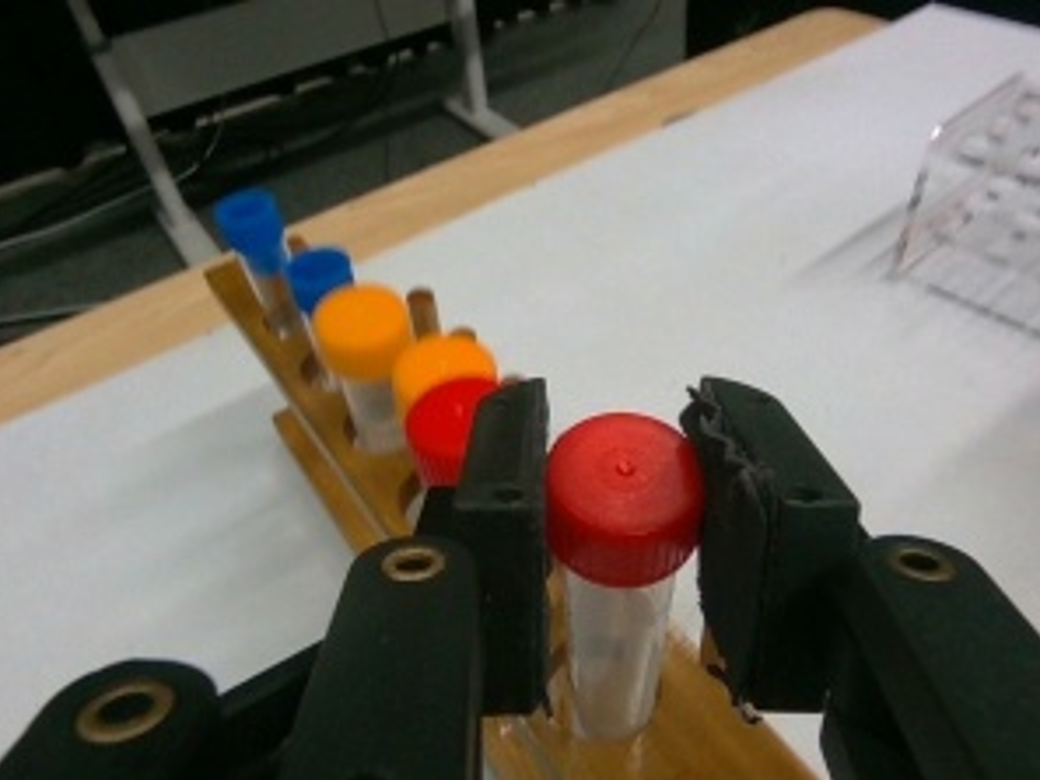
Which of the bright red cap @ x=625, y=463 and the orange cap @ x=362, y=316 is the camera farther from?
Comparing the orange cap @ x=362, y=316 and the bright red cap @ x=625, y=463, the more distant object is the orange cap.

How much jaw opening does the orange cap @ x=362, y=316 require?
Edge to edge, the orange cap @ x=362, y=316 spans 2.1 cm.

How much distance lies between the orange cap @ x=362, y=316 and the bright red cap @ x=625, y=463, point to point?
As the crow flies, the orange cap @ x=362, y=316 to the bright red cap @ x=625, y=463 is 9.2 cm.

